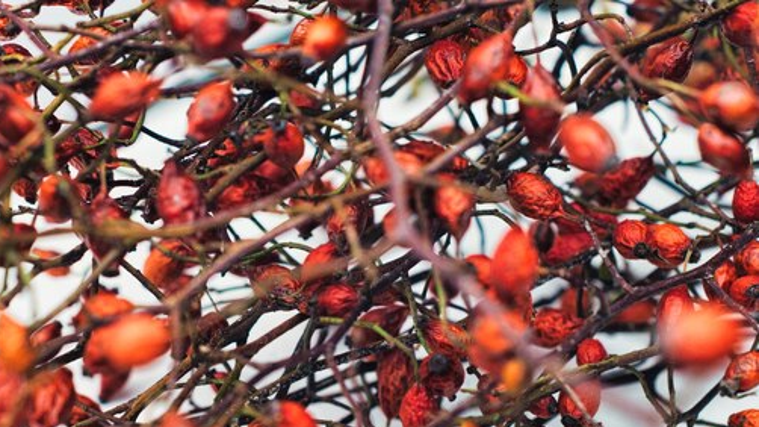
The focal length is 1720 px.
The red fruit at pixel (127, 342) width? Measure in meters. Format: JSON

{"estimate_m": 0.011}

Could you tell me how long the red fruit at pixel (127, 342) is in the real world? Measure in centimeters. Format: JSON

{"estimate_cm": 1.9}

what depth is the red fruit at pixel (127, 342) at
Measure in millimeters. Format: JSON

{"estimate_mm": 364}

